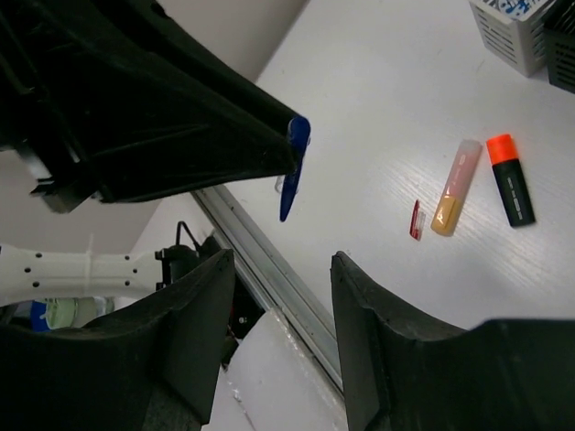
[request] Looking at this photo, would you say the point at (266, 338) is nearer to the camera than the point at (460, 31)? Reply YES or NO.
[reply] NO
[request] Give the depth of the point at (194, 181) relative to the camera. No need to be exact.
[reply] 15 centimeters
[request] Calculate the distance from the point at (194, 181) to the point at (310, 224). No need to be exact.
[reply] 42 centimeters
[request] Depth comparison between the point at (310, 224) and the point at (373, 413): which is farther?
[reply] the point at (310, 224)
